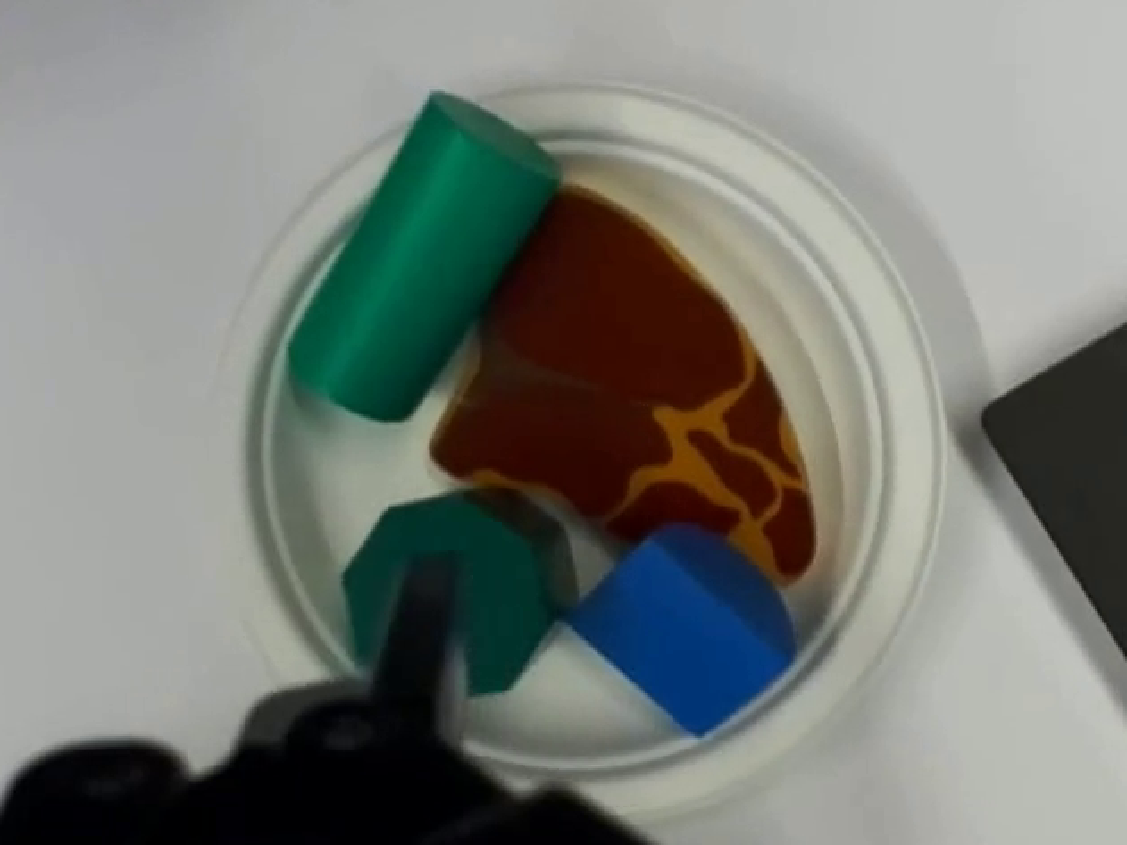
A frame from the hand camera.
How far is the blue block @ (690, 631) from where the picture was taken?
About 245 mm.
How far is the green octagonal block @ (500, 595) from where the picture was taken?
About 240 mm.
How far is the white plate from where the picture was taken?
About 259 mm.
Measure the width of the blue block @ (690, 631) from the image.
About 37 mm.
